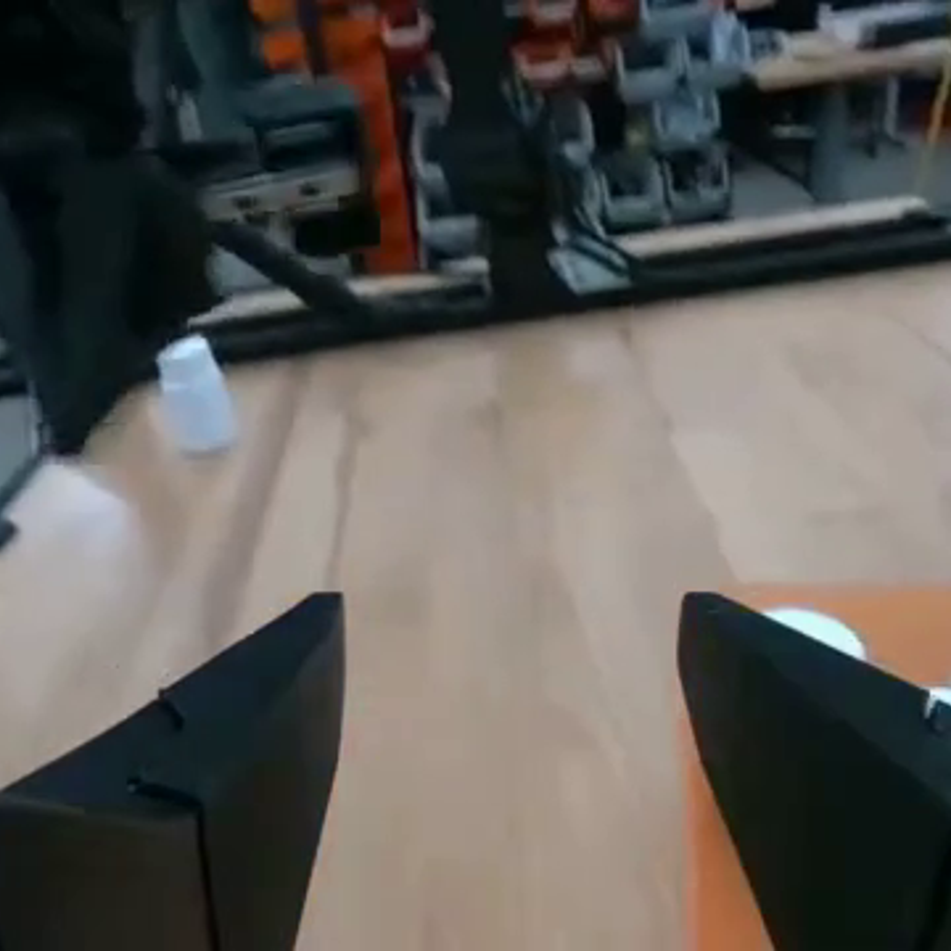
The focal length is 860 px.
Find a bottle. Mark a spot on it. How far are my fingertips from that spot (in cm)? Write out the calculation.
Where the fingertips would meet: pixel (508, 626), depth ≈ 10.9 cm
Bottle: pixel (196, 397), depth ≈ 55.2 cm
Forward = object depth - fingertip depth = 55.2 - 10.9 = 44.3 cm
Right of the fingertips ≈ -15.9 cm
Down from the fingertips ≈ -7.3 cm
Straight-line distance = sqrt(forward^2 + right^2 + down^2) = sqrt(44.3^2 + (-15.9)^2 + (-7.3)^2) = 47.6 cm
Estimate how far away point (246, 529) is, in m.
0.478
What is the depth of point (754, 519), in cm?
41.4
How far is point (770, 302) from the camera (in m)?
0.640
